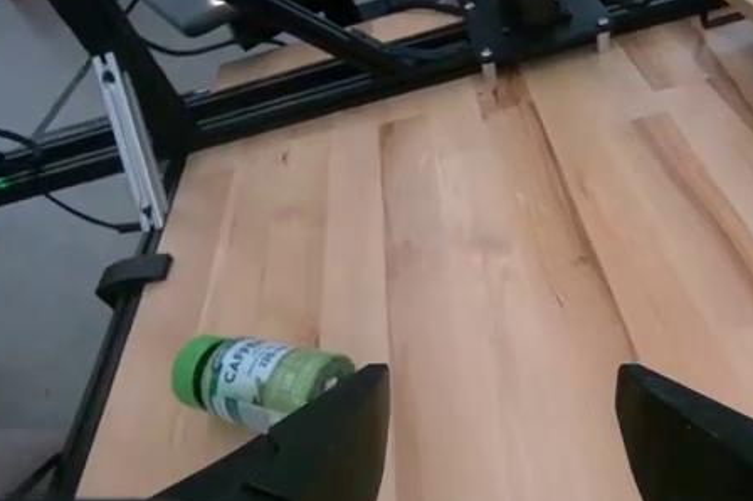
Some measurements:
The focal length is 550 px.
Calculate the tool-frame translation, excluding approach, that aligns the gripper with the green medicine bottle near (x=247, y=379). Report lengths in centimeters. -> 12.0 centimeters left, 8.6 centimeters down
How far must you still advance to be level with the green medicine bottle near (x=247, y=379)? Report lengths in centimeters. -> 15.1 centimeters
